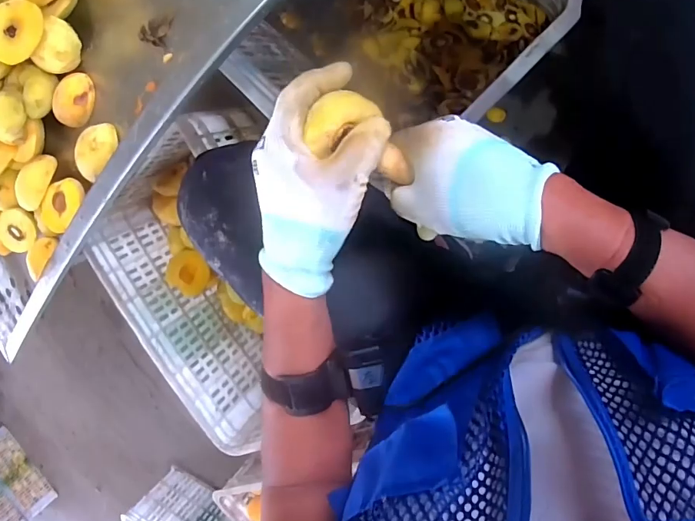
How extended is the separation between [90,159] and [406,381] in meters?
0.41

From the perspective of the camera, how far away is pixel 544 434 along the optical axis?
25.7cm

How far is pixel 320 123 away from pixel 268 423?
0.766 feet

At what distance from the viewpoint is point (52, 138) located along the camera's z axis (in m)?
0.55

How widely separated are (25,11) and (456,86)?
22.64 inches

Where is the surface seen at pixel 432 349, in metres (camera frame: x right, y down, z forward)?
(0.075, 0.077, 0.404)

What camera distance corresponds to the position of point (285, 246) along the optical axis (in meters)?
0.32

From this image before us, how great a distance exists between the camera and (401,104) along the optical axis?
2.308 ft

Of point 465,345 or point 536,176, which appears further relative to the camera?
point 465,345

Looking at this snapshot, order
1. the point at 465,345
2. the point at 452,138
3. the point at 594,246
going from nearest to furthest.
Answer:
the point at 594,246 → the point at 452,138 → the point at 465,345

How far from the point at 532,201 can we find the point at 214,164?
27.4cm

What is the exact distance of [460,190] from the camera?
0.951 feet

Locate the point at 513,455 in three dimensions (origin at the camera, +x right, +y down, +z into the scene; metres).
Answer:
(0.097, 0.114, 0.247)

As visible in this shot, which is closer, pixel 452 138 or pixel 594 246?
pixel 594 246

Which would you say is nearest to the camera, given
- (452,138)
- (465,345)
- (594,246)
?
(594,246)

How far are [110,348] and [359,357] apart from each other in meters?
1.21

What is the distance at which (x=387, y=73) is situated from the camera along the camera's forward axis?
69.1 cm

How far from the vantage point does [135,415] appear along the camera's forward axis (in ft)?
4.53

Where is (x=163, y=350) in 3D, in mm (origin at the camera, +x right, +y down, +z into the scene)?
(-332, 164, 798)

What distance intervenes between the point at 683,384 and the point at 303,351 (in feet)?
0.86

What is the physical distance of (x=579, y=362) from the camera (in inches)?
11.08

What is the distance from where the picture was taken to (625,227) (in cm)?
26.3

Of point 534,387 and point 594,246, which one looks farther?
point 534,387
